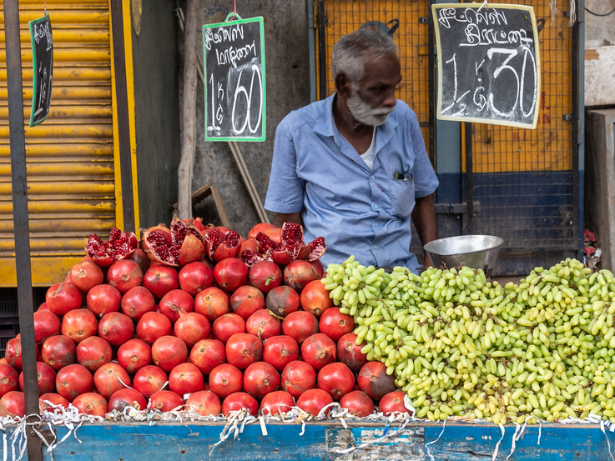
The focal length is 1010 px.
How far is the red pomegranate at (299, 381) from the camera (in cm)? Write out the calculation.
Opposite edges: (297, 359), (296, 398)
Physical size ≈ 12.8 cm
Apparent size = √((297 − 296)² + (398 − 359)²) = 39 px
Distance = focal length × physical size / apparent size = 1010 × 12.8 / 39 = 331.5 cm
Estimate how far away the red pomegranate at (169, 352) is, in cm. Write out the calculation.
Opposite edges: (150, 353), (188, 352)
Physical size ≈ 13.0 cm
Apparent size = √((188 − 150)² + (353 − 352)²) = 38 px
Distance = focal length × physical size / apparent size = 1010 × 13.0 / 38 = 345.5 cm
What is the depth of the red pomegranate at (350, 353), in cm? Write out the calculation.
Opposite edges: (341, 336), (357, 370)
Physical size ≈ 12.9 cm
Apparent size = √((357 − 341)² + (370 − 336)²) = 38 px
Distance = focal length × physical size / apparent size = 1010 × 12.9 / 38 = 342.9 cm
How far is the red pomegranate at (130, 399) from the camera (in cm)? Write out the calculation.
Opposite edges: (108, 402), (146, 399)
Physical size ≈ 12.5 cm
Apparent size = √((146 − 108)² + (402 − 399)²) = 38 px
Distance = focal length × physical size / apparent size = 1010 × 12.5 / 38 = 332.2 cm
